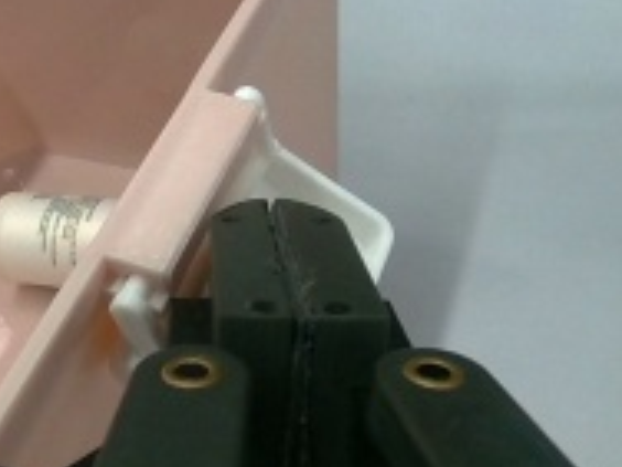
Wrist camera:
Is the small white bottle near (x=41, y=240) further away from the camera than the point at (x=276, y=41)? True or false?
true
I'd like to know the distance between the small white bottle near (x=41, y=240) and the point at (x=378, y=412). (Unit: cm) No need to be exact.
18 centimeters
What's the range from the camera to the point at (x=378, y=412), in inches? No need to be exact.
3 inches
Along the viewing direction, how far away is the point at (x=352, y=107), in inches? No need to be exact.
12 inches
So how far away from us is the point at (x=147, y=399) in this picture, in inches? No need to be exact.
3 inches
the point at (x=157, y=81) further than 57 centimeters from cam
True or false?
false
